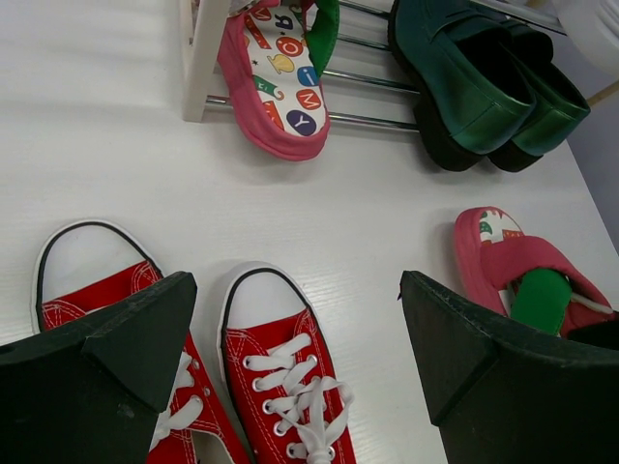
The left/right displacement of the silver rod near 216,101 relative to the tool tip is 3.3 inches left.
The forward offset of the silver rod near 216,101 from the gripper's fingertips along the approach axis is 9.4 inches.
Along the gripper's pointing direction, the dark teal shoe near 478,99 lies ahead of the fingertips by 10.4 inches.
For alignment with the dark teal shoe near 478,99, the direction of travel is right.
The approach depth from the fingertips to the sole near 443,149 is about 10.3 inches.
